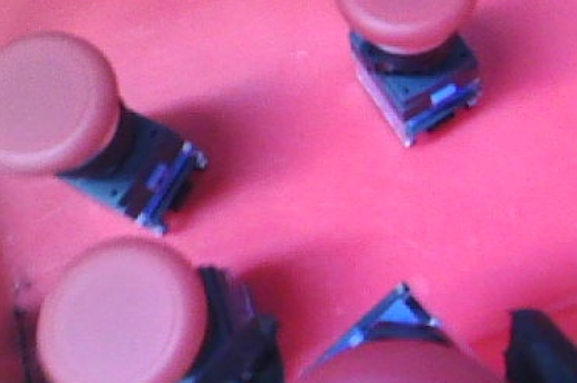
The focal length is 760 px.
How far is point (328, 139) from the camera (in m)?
0.267
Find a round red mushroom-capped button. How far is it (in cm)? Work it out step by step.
Location: (42, 105)
Edge pixels: (42, 33), (42, 173)
Size in pixels = 173 - 33 = 140 px
Physical size ≈ 3.8 cm
Distance = focal length · physical size / size in pixels = 760 · 3.8 / 140 = 20.6 cm
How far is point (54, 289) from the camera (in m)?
0.178
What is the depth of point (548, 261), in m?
0.248
